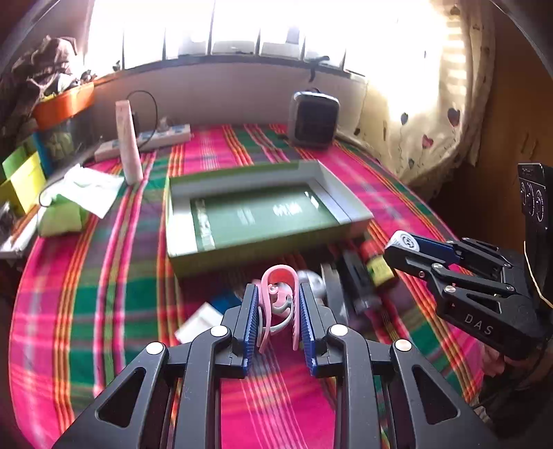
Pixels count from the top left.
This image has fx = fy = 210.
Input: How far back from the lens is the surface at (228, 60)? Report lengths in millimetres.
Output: About 445 millimetres.
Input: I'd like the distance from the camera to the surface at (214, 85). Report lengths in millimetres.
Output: About 488 millimetres.
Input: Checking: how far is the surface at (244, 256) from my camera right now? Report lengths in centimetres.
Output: About 20.7 centimetres.
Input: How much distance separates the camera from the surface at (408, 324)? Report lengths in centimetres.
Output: About 18.4 centimetres.
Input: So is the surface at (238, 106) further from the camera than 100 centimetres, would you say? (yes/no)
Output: No.
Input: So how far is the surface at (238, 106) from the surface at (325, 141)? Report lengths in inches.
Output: About 11.5 inches.
